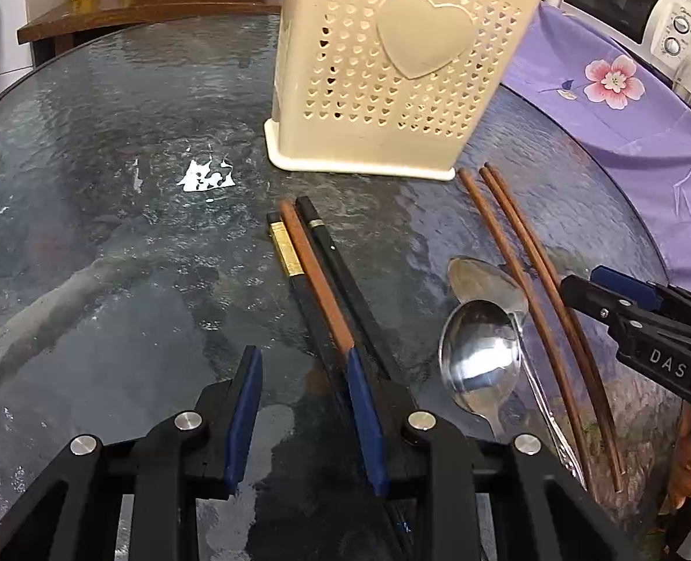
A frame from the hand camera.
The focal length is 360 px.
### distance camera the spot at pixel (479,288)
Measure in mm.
187 mm

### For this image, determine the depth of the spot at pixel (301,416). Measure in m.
0.125 m

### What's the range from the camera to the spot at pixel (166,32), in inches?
13.9 in

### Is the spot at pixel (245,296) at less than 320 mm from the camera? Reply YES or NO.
YES

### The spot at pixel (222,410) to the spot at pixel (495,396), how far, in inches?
4.4 in

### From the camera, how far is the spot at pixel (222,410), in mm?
80 mm

